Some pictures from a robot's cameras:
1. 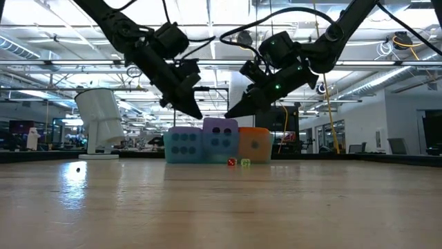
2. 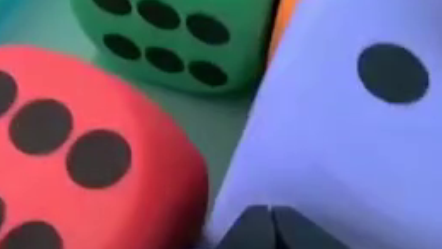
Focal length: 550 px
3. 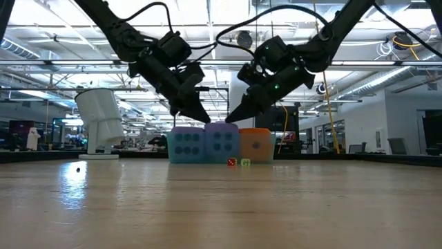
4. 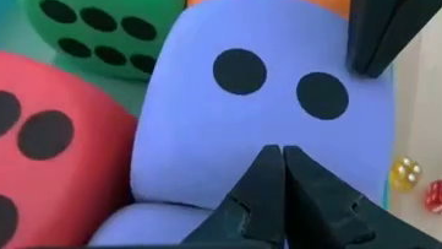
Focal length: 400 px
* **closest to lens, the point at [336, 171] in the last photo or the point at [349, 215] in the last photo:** the point at [349, 215] in the last photo
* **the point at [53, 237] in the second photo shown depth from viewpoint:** 0.12 metres
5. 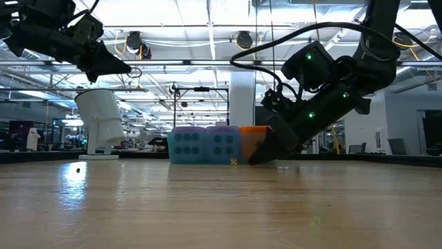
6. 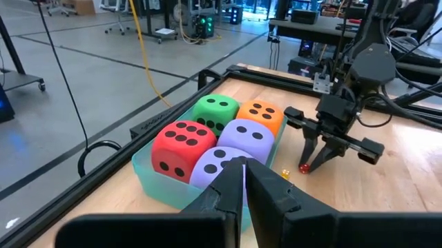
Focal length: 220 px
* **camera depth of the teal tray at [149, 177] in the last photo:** 0.31 metres
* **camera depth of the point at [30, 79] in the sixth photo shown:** 2.21 metres
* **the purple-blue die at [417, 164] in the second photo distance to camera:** 0.10 metres
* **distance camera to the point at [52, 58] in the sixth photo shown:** 3.08 metres
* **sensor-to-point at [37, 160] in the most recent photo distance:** 1.51 metres
